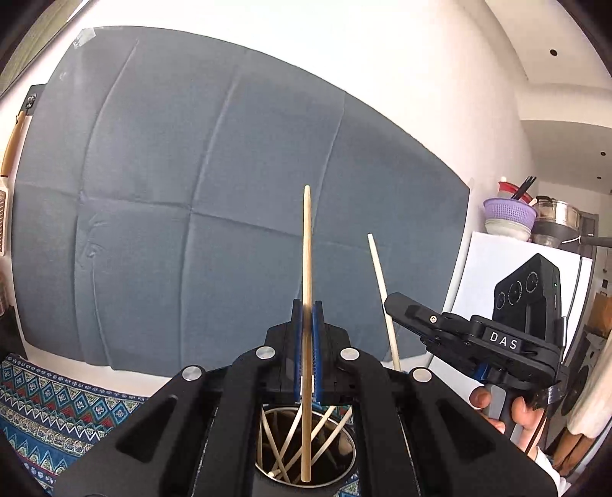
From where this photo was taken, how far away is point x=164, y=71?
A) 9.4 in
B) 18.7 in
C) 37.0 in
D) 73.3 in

A

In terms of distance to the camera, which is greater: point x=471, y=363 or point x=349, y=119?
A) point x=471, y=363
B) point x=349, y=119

B

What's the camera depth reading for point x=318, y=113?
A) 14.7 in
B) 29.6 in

A

